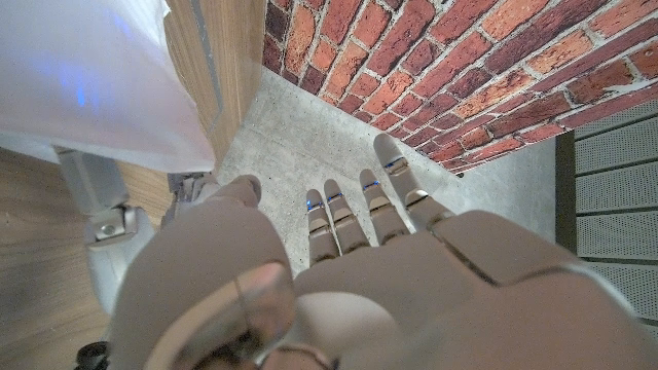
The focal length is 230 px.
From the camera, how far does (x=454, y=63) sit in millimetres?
530

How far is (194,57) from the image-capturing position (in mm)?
338

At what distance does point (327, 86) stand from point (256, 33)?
246mm

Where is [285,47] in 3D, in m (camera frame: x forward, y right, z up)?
(0.640, -0.108, 0.367)

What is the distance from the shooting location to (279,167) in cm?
78.9

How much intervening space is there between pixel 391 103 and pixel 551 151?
3.966ft

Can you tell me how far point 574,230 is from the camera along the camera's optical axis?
1115 mm

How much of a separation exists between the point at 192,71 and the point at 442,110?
635 mm

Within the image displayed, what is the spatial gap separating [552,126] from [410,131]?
0.356 meters

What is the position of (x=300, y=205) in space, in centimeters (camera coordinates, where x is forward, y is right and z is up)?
(79.0, -8.0, -4.6)

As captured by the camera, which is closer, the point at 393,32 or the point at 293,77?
the point at 393,32

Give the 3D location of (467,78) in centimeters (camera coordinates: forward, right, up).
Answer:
(55.4, 34.7, 24.9)

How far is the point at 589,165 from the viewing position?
114.6 cm

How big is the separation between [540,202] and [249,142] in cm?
143.2

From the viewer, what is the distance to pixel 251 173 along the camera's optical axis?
2.474 feet

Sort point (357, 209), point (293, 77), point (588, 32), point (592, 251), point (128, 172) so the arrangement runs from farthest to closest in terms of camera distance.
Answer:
1. point (592, 251)
2. point (357, 209)
3. point (293, 77)
4. point (588, 32)
5. point (128, 172)

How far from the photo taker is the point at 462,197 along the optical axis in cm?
99.7

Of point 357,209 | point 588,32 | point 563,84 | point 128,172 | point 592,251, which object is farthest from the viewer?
point 592,251

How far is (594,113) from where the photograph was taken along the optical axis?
52.5 centimetres

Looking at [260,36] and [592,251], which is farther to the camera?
[592,251]

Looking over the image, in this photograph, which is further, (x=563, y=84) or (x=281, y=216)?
(x=281, y=216)

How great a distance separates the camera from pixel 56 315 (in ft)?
0.872

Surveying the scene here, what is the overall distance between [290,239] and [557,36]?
0.760m
